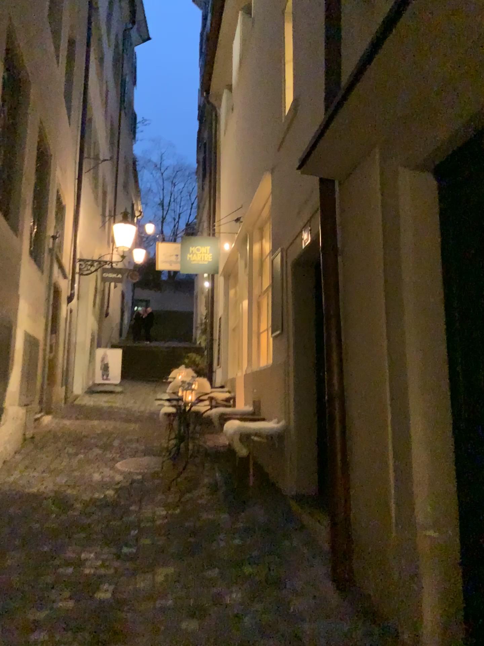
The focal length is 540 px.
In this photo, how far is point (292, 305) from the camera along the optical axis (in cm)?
458

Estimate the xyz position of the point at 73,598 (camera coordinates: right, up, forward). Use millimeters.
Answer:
(-847, -1421, 2711)

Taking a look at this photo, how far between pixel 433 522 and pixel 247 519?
197cm

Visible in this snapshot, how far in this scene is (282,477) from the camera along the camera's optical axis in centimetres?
447

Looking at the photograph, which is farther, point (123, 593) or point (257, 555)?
point (257, 555)

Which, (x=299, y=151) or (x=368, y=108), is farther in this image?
(x=299, y=151)

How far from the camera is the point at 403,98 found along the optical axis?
223cm

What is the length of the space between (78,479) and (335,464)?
2.91m

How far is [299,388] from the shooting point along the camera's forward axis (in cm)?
445

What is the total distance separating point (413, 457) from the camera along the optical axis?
2.24 meters

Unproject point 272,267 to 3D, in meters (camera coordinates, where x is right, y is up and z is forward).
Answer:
(0.29, 0.45, 4.97)

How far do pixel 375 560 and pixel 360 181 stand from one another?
1.87 metres

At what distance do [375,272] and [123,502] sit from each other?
116 inches

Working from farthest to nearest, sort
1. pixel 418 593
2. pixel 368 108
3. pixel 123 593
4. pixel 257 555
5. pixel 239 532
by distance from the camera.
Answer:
pixel 239 532, pixel 257 555, pixel 123 593, pixel 368 108, pixel 418 593

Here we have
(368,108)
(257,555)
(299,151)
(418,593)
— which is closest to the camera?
(418,593)

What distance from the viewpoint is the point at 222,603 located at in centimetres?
269

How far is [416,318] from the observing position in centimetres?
232

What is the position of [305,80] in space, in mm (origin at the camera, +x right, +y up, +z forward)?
(511, 1875, 4289)

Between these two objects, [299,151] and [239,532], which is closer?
[239,532]

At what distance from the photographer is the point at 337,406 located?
2.91 metres

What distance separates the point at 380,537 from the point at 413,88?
6.43 feet

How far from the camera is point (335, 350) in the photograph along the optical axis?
297 centimetres

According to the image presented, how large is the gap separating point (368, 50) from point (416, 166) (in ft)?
1.78
